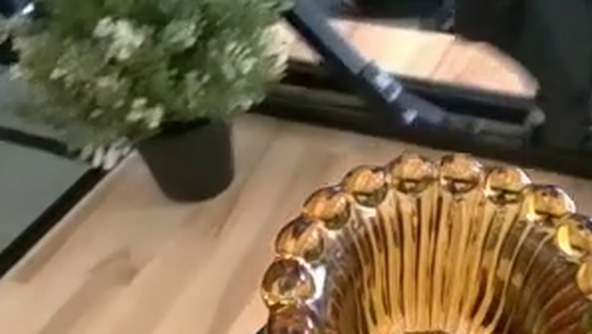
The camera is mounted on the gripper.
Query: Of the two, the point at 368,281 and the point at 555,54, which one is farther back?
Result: the point at 555,54
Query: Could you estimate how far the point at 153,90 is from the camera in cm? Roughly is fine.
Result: 41 centimeters
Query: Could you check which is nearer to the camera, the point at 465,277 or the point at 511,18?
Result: the point at 465,277
